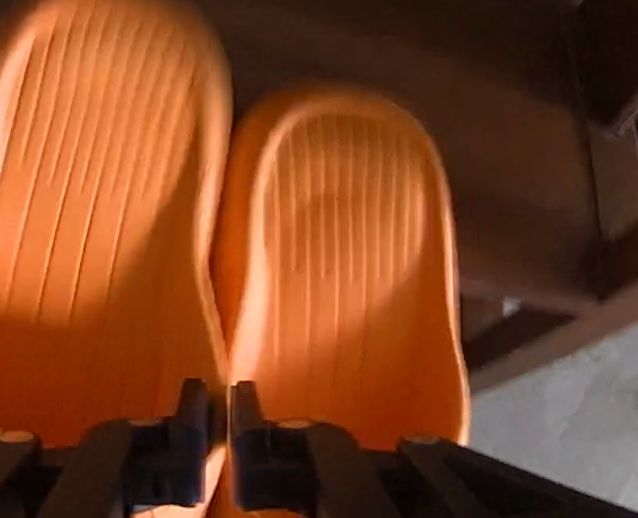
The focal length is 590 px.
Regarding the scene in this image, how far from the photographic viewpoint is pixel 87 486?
0.229ft

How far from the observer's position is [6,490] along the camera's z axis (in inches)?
2.66

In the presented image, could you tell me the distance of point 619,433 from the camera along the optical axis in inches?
31.30

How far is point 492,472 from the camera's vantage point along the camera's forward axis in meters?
0.084

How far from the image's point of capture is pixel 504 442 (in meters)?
0.761

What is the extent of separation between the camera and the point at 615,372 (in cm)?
83.1

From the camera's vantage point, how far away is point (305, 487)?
0.302 ft

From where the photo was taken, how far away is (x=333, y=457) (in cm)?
8.6

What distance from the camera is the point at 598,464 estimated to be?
2.531 feet
